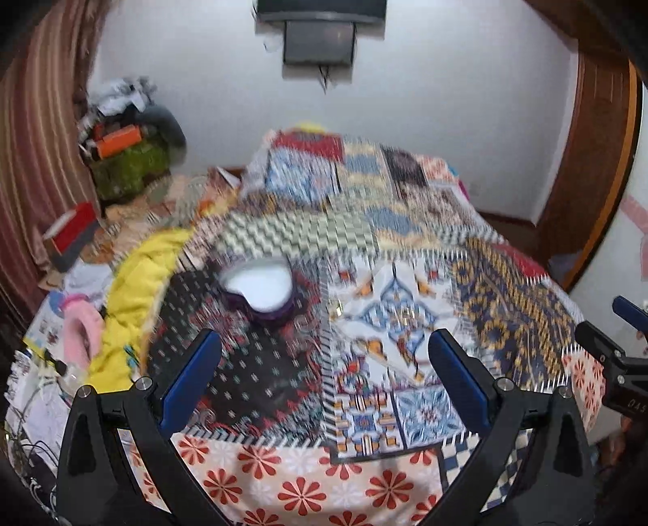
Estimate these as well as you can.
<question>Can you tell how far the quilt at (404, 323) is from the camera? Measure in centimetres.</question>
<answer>Approximately 30.3 cm.</answer>
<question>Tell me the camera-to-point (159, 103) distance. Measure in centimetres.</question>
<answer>It's roughly 116.9 cm from the lens.</answer>
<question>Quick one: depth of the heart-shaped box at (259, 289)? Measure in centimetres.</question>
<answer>Its depth is about 29.6 cm.</answer>
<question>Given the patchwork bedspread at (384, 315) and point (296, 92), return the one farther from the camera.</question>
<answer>Point (296, 92) is the farther one.</answer>
